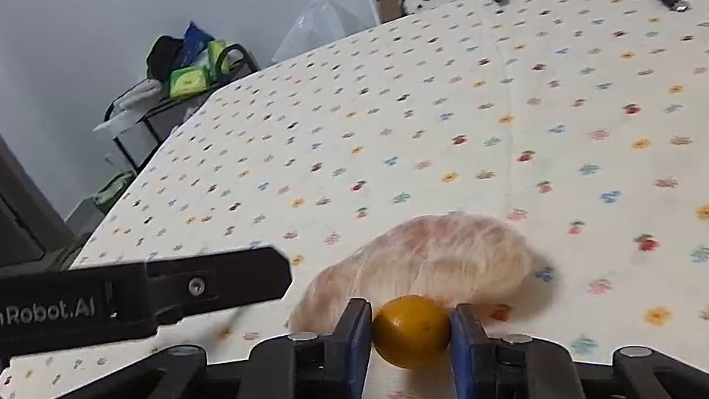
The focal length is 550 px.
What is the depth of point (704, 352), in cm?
13.8
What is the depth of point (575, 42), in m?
0.321
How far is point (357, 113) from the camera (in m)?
0.356
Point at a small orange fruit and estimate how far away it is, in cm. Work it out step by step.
Pixel: (411, 330)
Edges: (411, 296), (411, 369)
Apparent size = 369 − 296 = 73 px
Physical size ≈ 1.9 cm
Distance = focal length × physical size / apparent size = 550 × 1.9 / 73 = 14.3 cm
